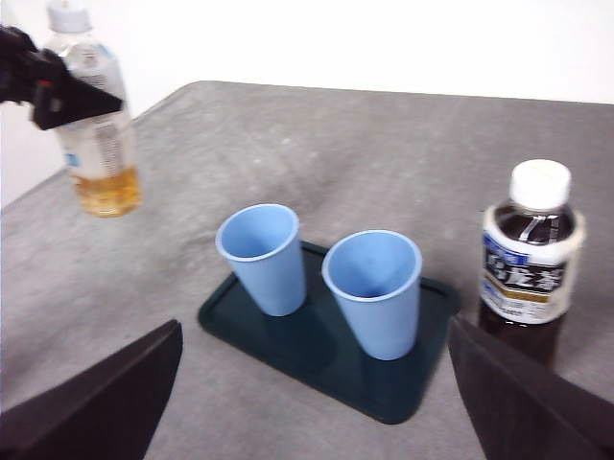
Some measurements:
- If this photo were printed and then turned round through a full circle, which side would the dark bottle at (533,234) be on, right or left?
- right
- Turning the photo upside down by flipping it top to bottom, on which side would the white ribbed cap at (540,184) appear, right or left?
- right
